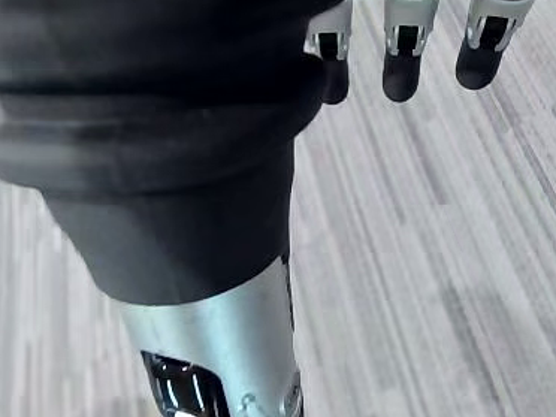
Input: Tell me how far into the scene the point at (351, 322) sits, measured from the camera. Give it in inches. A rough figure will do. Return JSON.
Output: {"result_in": 29}
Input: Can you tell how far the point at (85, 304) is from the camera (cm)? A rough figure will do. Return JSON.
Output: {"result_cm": 136}
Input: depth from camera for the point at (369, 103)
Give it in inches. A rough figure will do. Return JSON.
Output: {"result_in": 31}
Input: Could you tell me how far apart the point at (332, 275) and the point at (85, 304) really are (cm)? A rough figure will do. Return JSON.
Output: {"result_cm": 87}
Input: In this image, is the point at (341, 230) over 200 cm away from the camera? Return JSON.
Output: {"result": false}
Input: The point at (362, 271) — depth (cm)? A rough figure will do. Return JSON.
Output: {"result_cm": 73}
